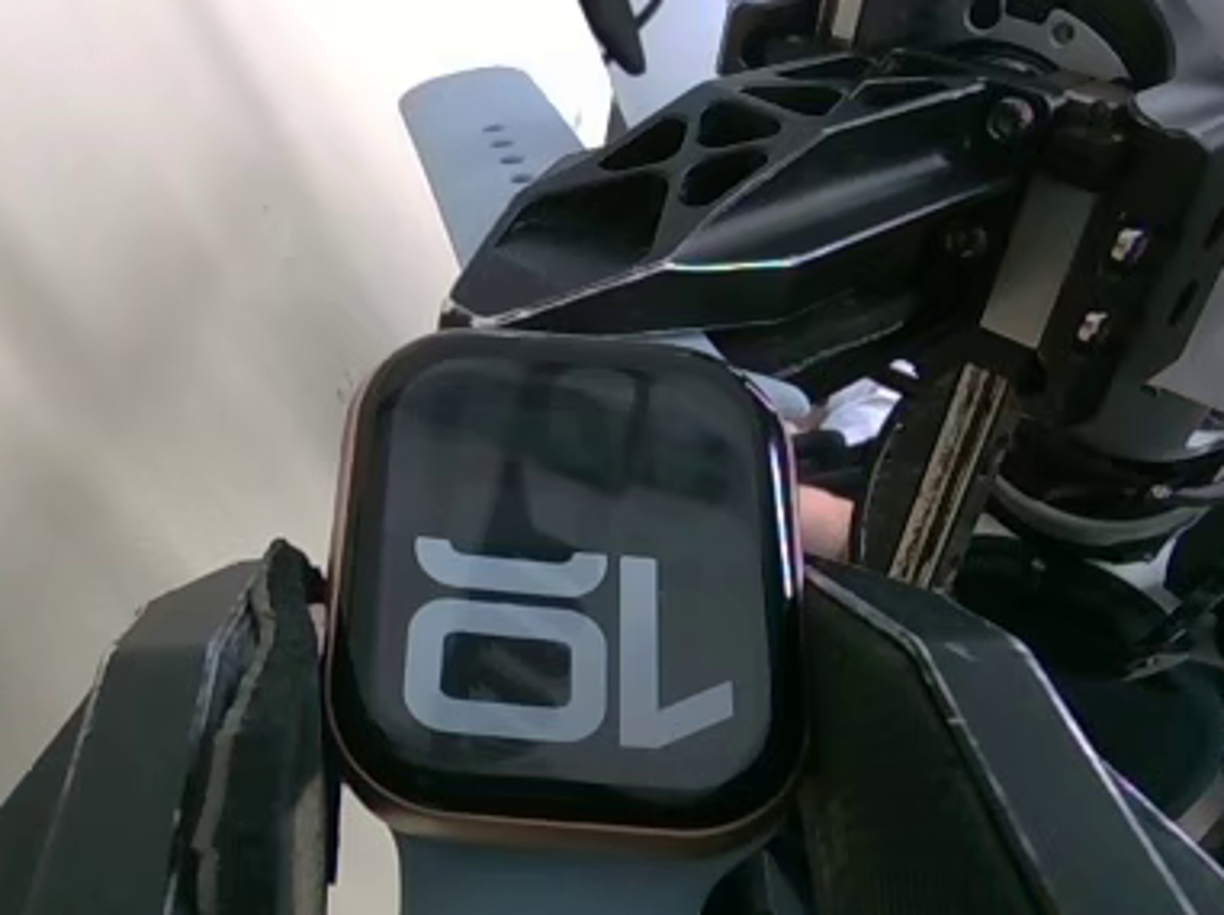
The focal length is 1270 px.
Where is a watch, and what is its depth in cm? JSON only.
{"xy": [560, 666], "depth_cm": 8.7}
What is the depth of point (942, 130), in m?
0.13
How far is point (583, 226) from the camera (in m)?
0.12
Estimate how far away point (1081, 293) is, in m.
0.13
